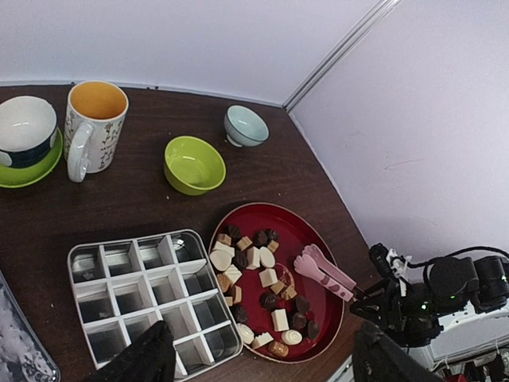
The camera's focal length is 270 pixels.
> If the image is rotated 180 degrees, which side of the chocolate located at <269, 298> does the mug located at <98, 103> end up on: left or right?
right
> After an up-down flip of the picture, where would the chocolate located at <269, 298> sit relative to the mug located at <98, 103>: right or left?
right
